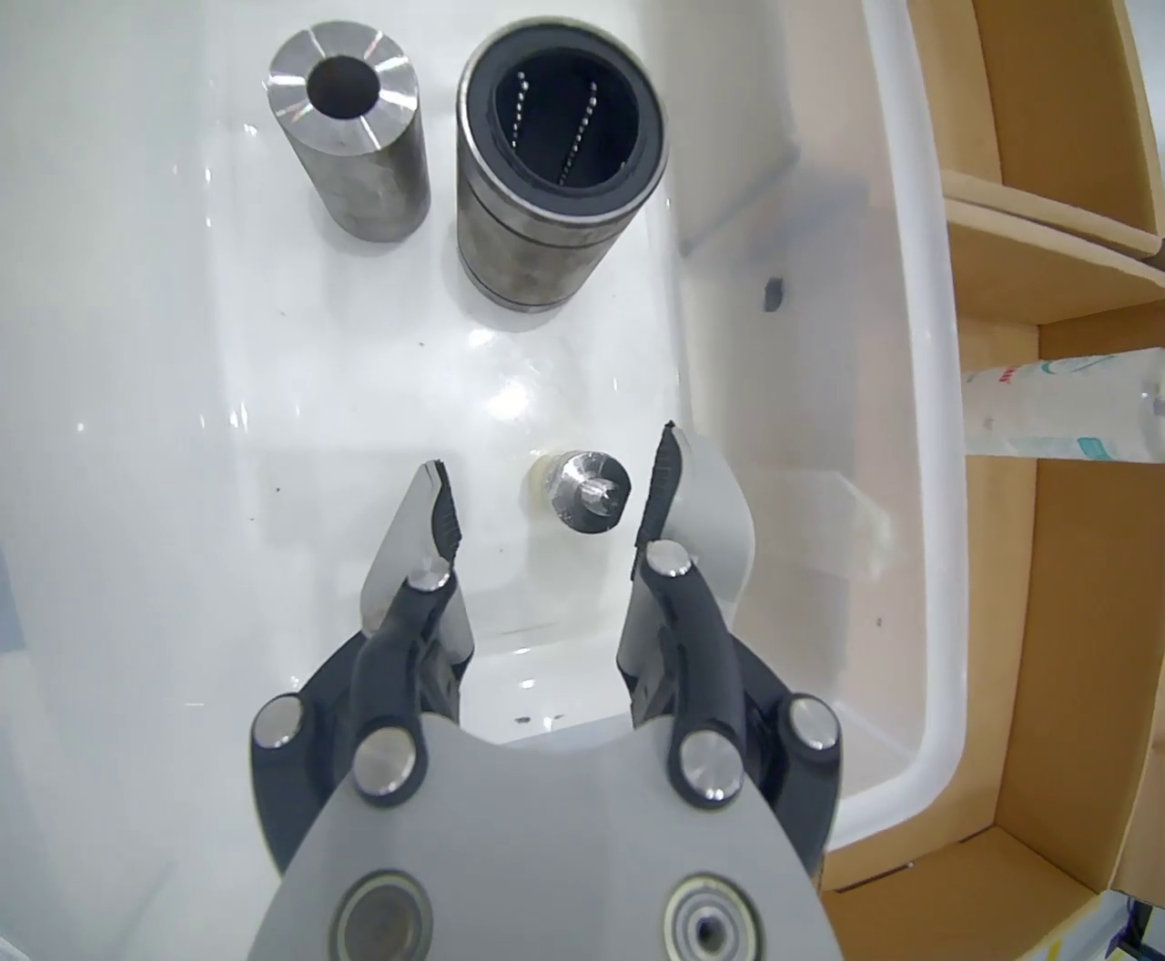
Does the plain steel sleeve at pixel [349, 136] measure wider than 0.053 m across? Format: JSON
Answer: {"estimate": false}
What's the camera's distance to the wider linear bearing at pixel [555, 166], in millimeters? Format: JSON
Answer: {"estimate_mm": 130}
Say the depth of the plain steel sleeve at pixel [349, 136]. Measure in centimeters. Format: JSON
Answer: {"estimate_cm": 10.8}
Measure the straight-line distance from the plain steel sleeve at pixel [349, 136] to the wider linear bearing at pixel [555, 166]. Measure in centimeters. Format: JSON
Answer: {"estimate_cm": 5.8}
